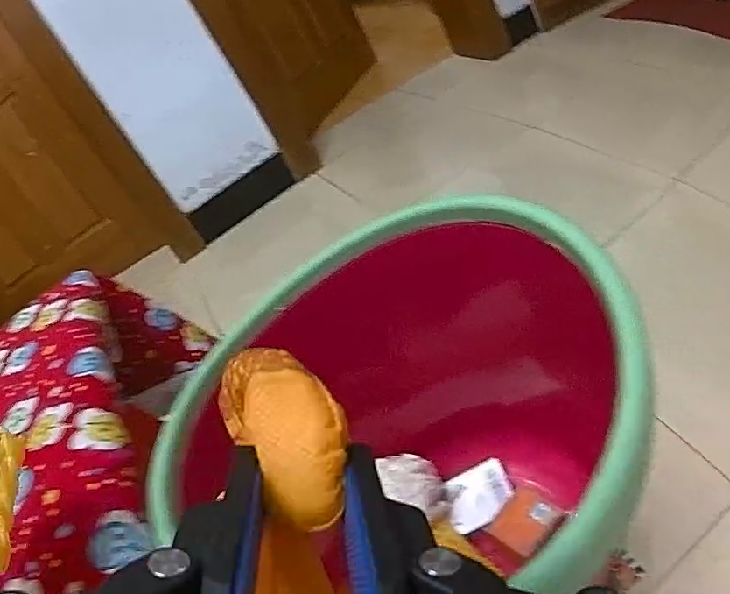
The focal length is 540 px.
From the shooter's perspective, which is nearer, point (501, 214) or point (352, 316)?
point (501, 214)

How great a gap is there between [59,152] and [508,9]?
166.5cm

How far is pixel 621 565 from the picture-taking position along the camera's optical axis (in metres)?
0.339

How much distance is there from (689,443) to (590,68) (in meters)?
1.315

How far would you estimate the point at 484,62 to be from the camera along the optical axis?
1.842 meters

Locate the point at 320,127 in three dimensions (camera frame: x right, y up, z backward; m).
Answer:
(-0.156, 0.641, -1.960)

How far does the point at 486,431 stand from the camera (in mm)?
412

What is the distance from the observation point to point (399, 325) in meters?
0.353

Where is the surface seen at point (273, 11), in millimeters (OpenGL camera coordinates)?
(-305, 1052, -1758)

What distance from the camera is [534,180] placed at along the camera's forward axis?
4.009ft

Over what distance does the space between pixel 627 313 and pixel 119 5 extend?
148.0 cm

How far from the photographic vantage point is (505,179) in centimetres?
127.6

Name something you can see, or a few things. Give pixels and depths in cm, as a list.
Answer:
- crumpled orange bag [297, 445]: 11.5 cm
- small orange box [529, 519]: 34.8 cm

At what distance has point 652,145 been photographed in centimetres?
113.7

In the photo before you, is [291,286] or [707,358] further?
[707,358]

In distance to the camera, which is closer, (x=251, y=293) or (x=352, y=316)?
(x=352, y=316)

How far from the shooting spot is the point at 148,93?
1344 millimetres

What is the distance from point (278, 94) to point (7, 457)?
153.4 cm
